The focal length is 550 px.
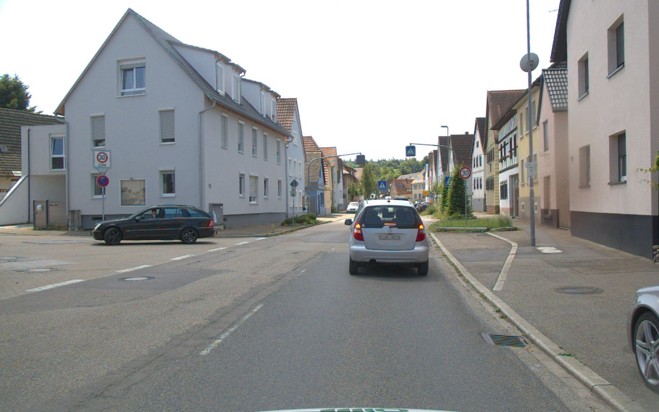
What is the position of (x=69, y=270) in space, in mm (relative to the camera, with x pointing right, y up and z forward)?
(-5931, -1443, 12370)

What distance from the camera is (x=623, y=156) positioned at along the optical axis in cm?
1526

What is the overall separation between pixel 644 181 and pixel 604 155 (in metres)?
3.38

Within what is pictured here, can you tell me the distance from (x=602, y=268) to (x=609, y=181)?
16.5 ft

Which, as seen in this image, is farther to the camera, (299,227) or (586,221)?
(299,227)

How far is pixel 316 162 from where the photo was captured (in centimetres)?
6058

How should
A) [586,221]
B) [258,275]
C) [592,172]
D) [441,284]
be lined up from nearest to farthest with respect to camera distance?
[441,284]
[258,275]
[592,172]
[586,221]

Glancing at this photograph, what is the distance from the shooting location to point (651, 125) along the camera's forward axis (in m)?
12.3

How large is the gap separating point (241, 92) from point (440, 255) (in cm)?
2557

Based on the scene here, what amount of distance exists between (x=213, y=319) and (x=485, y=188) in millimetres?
57563

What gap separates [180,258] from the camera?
15.8 m

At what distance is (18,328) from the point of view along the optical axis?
6681mm

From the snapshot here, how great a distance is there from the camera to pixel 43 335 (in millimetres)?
6286

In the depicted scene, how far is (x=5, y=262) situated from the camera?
555 inches

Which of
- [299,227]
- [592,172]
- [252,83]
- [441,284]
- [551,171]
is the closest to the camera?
[441,284]

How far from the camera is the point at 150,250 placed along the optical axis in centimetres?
1819

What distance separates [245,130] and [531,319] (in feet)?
94.8

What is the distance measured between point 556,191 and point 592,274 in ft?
51.0

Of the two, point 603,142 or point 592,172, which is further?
point 592,172

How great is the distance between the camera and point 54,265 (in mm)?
13557

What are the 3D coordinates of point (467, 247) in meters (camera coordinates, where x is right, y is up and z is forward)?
(4.43, -1.42, 18.57)

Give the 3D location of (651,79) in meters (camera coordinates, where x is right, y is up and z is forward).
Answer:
(7.02, 2.59, 12.28)

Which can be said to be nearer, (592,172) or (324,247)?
(592,172)
